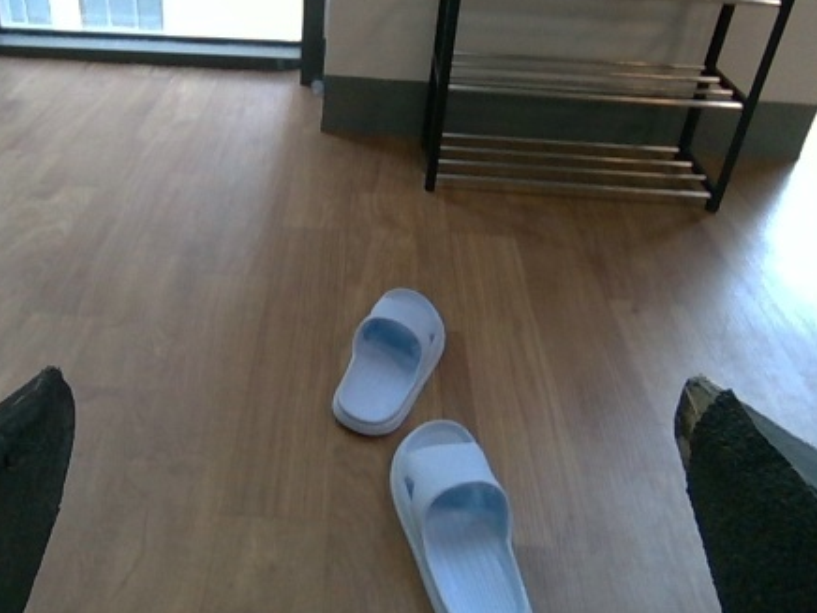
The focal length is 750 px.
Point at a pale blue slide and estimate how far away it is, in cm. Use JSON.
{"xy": [450, 503], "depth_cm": 67.8}
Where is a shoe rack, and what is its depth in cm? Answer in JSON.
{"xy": [456, 165], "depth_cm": 131.2}
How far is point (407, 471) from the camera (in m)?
0.701
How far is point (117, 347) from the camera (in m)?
0.882
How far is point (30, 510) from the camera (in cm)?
8.8
